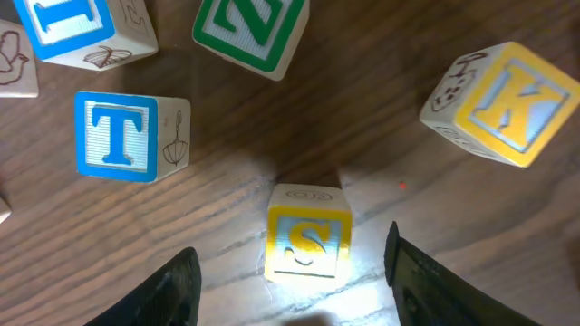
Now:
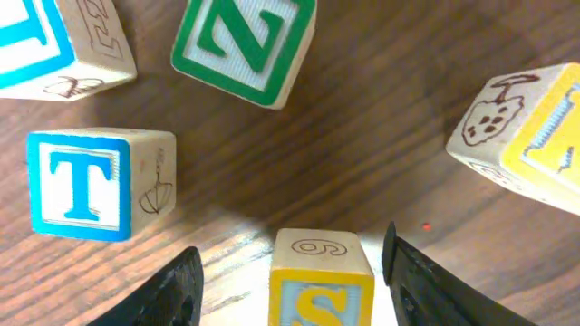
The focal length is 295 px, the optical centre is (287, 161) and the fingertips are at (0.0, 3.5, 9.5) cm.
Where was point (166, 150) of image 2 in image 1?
[183, 114]
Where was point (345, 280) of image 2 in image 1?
[329, 216]
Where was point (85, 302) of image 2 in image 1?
[111, 245]
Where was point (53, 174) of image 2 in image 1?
[95, 126]
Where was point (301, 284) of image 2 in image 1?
[294, 220]
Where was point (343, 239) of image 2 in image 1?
[330, 191]
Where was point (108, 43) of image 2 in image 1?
[137, 21]
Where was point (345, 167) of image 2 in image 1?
[334, 132]
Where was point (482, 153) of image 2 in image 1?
[443, 116]
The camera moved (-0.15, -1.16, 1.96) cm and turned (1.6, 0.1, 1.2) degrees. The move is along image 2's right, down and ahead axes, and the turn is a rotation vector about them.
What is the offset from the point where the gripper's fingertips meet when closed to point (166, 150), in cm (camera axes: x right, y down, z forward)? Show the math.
Same point in image 1: (183, 114)
Lens distortion: small
Without the rotation = (183, 114) rotated by (-1.6, -0.1, -1.2) degrees = (182, 125)
Shift in y = 125 - 150 = -25 px
Pixels from centre = 125 - 161 = -36 px
Depth = (focal length · move down - pixels from centre · move ahead) / shift = (295 · (-1.16) - (-36) · 1.96) / (-25) = (-342.2 - (-70.56)) / (-25) = -271.64 / (-25) = 10.9 cm
Right of the camera = (x - centre x) · depth / focal length = (166 - 287) · 10.9 / 295 = -4.5 cm
Down from the camera = (y - centre y) · depth / focal length = (150 - 161) · 10.9 / 295 = -0.4 cm
Offset = (right, down, depth) - fingertips = (-4.5, -0.4, 10.9) - (0.0, 3.5, 9.5) = (-4.5, -3.9, 1.4) cm
Between the fingers? no
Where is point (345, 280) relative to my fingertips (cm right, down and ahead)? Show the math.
Same point in image 1: (329, 216)
Lens distortion: small
Without the rotation = (329, 216) rotated by (-1.6, -0.1, -1.2) degrees = (330, 224)
Shift in y = 224 - 280 = -56 px
Pixels from centre = 224 - 161 = 63 px
Depth = (focal length · move down - pixels from centre · move ahead) / shift = (295 · (-1.16) - 63 · 1.96) / (-56) = (-342.2 - 123.48) / (-56) = -465.68 / (-56) = 8.3 cm
Right of the camera = (x - centre x) · depth / focal length = (345 - 287) · 8.3 / 295 = 1.6 cm
Down from the camera = (y - centre y) · depth / focal length = (280 - 161) · 8.3 / 295 = 3.3 cm
Offset = (right, down, depth) - fingertips = (1.6, 3.3, 8.3) - (0.0, 3.5, 9.5) = (1.6, -0.2, -1.2) cm
Between the fingers? yes
